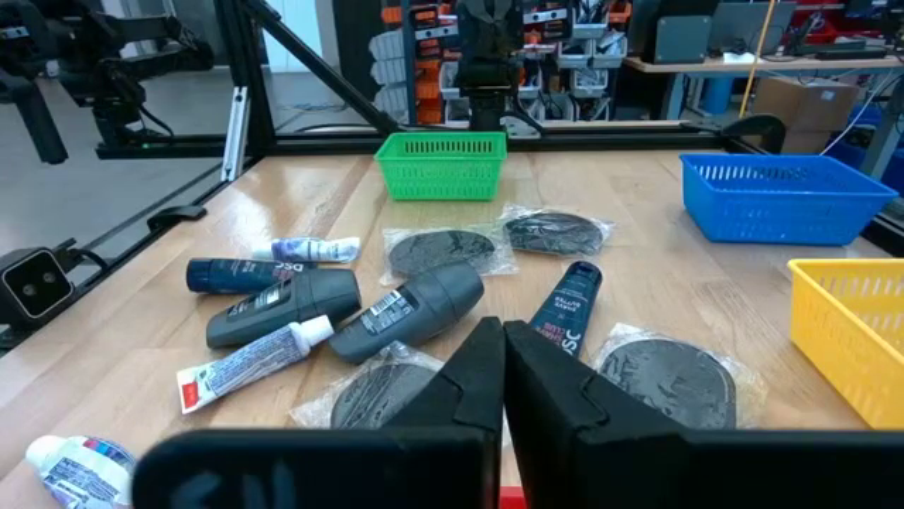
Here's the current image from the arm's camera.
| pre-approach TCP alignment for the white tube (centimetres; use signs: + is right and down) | [-13.9, 10.6] |
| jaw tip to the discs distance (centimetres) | 31.9 |
